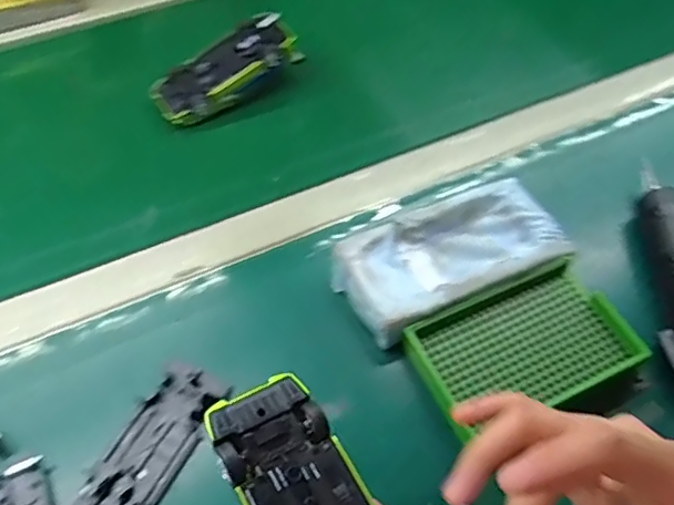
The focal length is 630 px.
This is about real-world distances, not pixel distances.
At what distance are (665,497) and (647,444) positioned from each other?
2.1 cm

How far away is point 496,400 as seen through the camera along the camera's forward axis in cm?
27.8

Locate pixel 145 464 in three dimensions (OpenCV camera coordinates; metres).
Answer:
(-0.117, 0.131, 0.388)

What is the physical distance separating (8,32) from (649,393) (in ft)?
2.146

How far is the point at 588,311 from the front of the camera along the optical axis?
17.14 inches

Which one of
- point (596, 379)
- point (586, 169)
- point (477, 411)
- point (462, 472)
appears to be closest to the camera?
point (462, 472)

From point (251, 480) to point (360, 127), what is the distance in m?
0.375

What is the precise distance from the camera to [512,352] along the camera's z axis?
41.9cm

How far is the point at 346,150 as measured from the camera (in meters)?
0.586

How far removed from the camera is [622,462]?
8.45 inches

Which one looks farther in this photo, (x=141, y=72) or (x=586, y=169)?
(x=141, y=72)

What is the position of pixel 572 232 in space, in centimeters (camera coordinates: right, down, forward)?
(19.7, -1.7, 52.1)

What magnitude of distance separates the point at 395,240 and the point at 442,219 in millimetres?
42

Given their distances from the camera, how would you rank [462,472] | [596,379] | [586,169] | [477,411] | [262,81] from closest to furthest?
[462,472]
[477,411]
[596,379]
[586,169]
[262,81]

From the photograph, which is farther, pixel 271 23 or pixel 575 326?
pixel 271 23

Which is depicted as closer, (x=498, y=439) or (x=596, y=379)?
(x=498, y=439)

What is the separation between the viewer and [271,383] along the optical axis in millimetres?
315

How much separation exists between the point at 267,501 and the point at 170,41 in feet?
1.997

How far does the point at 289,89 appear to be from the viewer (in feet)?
1.997

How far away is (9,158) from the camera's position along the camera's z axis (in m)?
0.731

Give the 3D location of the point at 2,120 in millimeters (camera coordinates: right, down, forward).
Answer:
(-365, -144, 720)

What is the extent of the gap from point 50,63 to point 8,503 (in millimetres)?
521

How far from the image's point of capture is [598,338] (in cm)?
42.3
